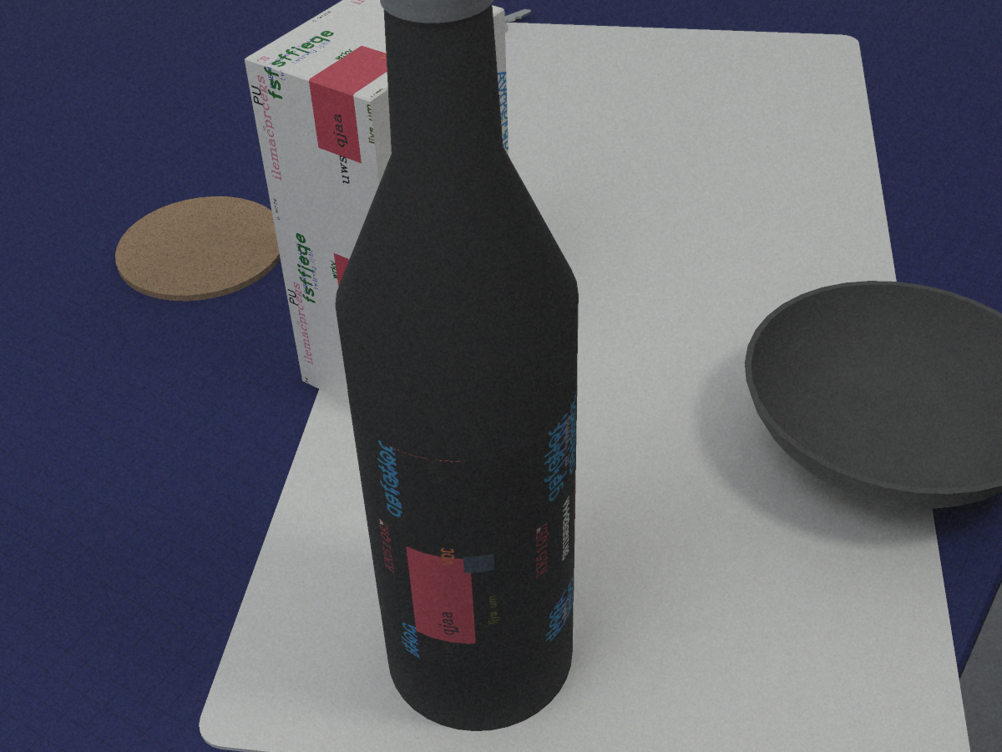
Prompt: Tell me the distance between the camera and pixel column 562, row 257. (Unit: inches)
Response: 15.2

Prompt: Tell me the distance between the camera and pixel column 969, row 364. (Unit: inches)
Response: 24.1

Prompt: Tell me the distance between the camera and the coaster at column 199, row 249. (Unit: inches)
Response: 28.7

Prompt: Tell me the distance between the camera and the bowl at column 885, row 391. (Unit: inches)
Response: 24.4

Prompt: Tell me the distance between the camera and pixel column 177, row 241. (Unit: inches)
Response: 28.9

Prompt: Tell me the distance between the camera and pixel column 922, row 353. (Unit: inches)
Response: 24.5

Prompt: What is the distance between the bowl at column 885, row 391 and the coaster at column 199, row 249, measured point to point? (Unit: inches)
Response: 15.4

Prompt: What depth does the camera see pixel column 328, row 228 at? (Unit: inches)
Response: 21.8

